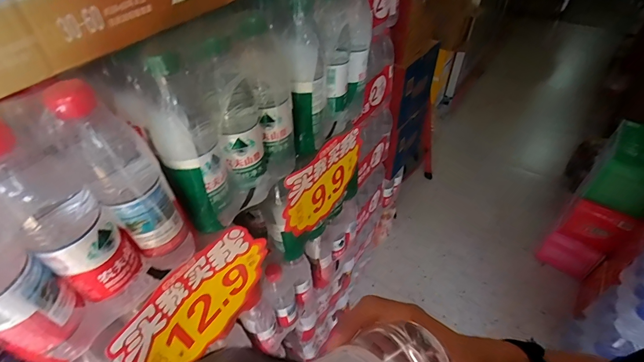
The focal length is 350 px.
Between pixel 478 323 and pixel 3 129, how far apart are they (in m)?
1.607

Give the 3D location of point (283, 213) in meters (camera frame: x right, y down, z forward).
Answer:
(-0.062, 0.052, 0.556)

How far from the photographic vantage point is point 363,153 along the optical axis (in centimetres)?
101.6

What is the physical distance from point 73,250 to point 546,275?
1846 millimetres

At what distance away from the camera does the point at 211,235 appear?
443 millimetres

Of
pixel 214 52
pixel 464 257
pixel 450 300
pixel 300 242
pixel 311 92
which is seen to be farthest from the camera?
pixel 464 257

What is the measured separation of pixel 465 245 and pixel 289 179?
1455 millimetres

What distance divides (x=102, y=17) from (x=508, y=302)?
1.749m

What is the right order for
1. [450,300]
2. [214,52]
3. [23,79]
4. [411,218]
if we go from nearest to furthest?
[23,79]
[214,52]
[450,300]
[411,218]

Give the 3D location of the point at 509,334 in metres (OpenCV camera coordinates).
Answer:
(0.774, 0.631, 1.439)

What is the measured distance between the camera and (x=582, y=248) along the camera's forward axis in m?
1.498

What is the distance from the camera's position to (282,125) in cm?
45.6

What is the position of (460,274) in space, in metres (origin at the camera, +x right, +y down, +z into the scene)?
(0.626, 0.425, 1.581)

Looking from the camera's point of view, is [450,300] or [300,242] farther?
[450,300]

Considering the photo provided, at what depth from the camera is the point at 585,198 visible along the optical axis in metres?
1.379

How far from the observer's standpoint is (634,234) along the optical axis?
1328 millimetres

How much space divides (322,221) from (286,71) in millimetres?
329

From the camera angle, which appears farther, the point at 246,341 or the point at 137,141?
the point at 246,341

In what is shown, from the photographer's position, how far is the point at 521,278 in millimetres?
1610

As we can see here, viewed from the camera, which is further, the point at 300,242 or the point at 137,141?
the point at 300,242

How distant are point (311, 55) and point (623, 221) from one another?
1.504 meters

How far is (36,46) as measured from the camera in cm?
26.1

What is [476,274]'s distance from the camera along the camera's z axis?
62.82 inches
